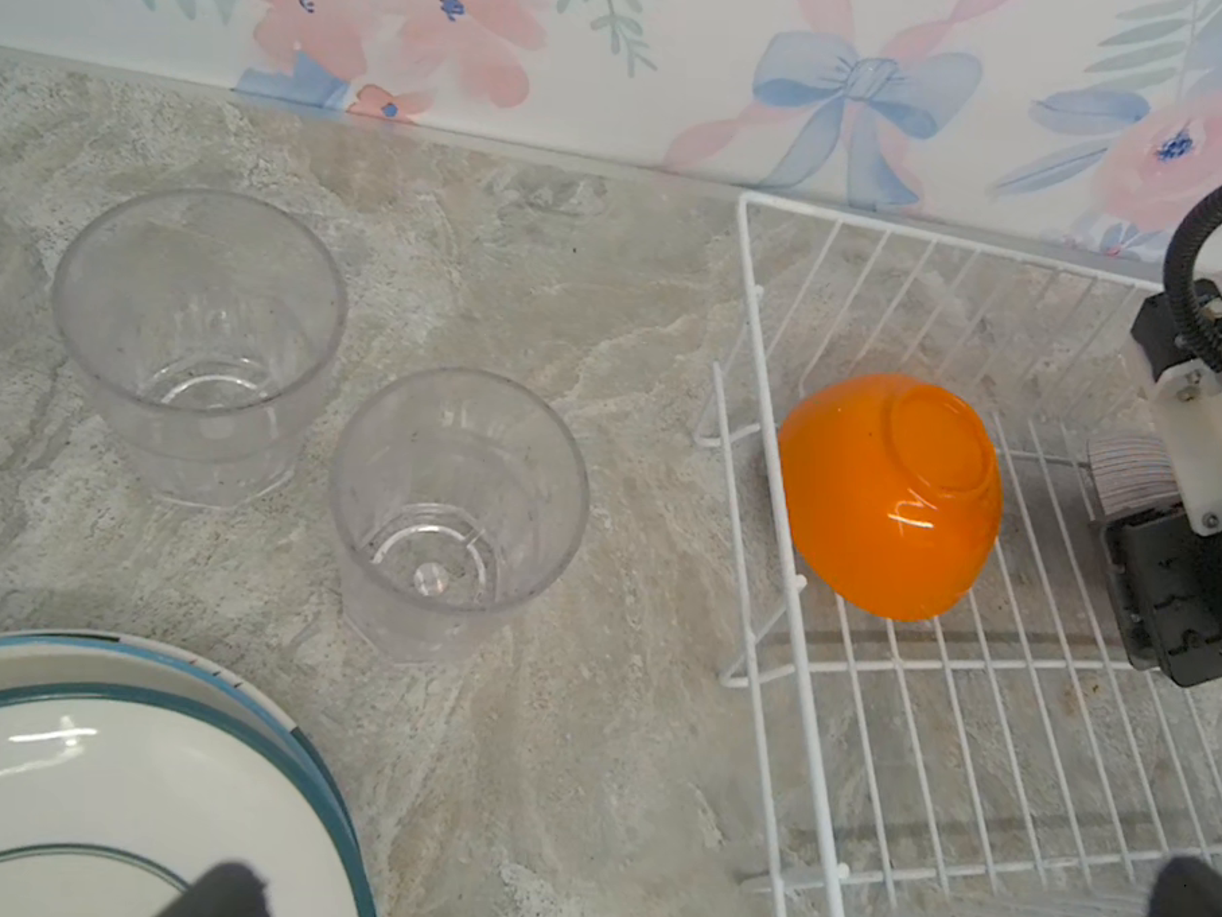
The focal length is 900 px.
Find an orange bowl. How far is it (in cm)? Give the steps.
Pixel: (886, 445)
Edge pixels: (787, 509), (1000, 486)
Span in the image = √((1000 − 787)² + (509 − 486)²) = 214 px
Real span ≈ 9.7 cm
Distance from the camera = focal length × real span / span in the image = 900 × 9.7 / 214 = 40.8 cm
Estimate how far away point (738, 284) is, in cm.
51.8
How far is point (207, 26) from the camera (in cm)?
43.8
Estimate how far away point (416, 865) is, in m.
0.319
